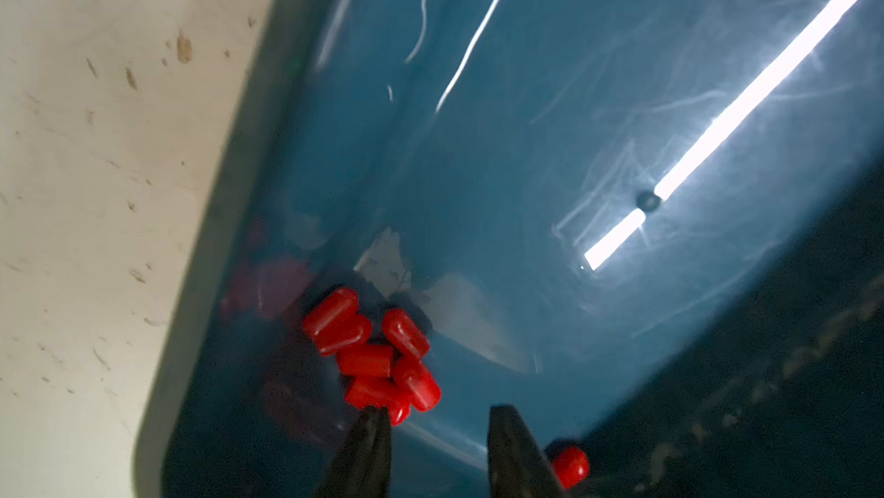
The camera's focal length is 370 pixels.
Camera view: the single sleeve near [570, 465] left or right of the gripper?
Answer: Right.
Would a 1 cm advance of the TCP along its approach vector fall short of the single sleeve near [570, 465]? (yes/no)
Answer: Yes
